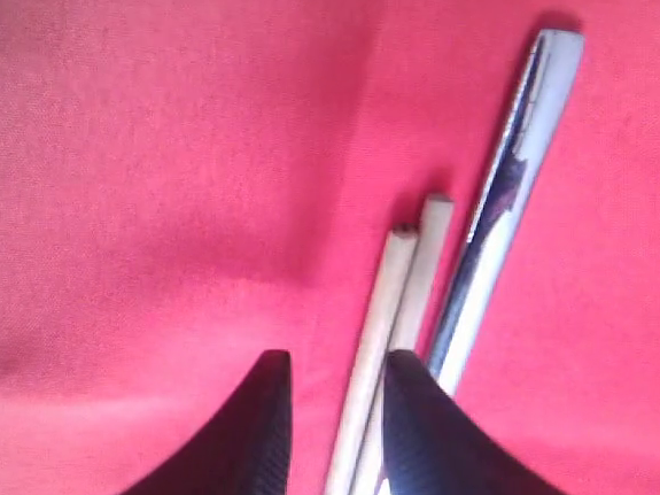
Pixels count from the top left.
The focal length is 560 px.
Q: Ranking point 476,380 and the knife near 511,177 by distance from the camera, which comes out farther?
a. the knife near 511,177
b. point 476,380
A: b.
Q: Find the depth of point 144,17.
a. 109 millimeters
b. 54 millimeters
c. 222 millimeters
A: a.
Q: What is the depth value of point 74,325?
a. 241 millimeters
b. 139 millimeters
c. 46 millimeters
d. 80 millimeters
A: b.
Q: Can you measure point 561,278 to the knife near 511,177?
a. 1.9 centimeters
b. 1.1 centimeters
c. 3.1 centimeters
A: c.
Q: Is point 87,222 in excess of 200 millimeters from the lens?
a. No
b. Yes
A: a.
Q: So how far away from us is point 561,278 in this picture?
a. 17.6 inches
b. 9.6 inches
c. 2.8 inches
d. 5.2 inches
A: d.
